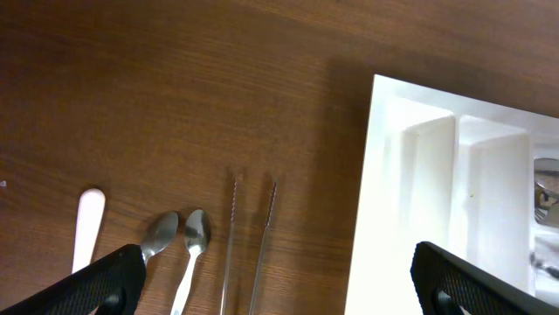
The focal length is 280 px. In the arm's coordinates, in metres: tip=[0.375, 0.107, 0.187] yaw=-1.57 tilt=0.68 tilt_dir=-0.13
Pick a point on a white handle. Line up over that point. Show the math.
White handle: pixel (183, 291)
Going straight down, the gripper lands at: (258, 233)
Offset right in the picture ≈ -0.069 m
Offset up in the picture ≈ -0.054 m
Picture right, in the arm's axes = (cos(yaw), sin(yaw)) = (cos(-1.57), sin(-1.57)) = (0.001, -1.000)
Picture up, in the arm's axes = (-sin(yaw), cos(yaw)) = (1.000, 0.001)
Move = offset right × picture right + offset up × picture up = -0.069 × (0.001, -1.000) + (-0.054) × (1.000, 0.001) = (-0.054, 0.069) m
New position = tip + move = (0.375, 0.107) + (-0.054, 0.069) = (0.321, 0.176) m
Distance to move = √((-0.054)² + 0.069²) = 0.088 m
Already lined up (within 0.02 m)? 0.088 ≥ 0.02, so no
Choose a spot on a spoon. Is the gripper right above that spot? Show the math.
Spoon: pixel (196, 227)
Going straight down, the gripper lands at: (258, 233)
Offset right in the picture ≈ -0.061 m
Offset up in the picture ≈ 0.005 m
Picture right, in the arm's axes = (cos(yaw), sin(yaw)) = (cos(-1.57), sin(-1.57)) = (0.001, -1.000)
Picture up, in the arm's axes = (-sin(yaw), cos(yaw)) = (1.000, 0.001)
Move = offset right × picture right + offset up × picture up = -0.061 × (0.001, -1.000) + 0.005 × (1.000, 0.001) = (0.005, 0.061) m
New position = tip + move = (0.375, 0.107) + (0.005, 0.061) = (0.380, 0.168) m
Distance to move = √(0.005² + 0.061²) = 0.061 m
Lined up (within 0.02 m)? 0.061 ≥ 0.02, so no
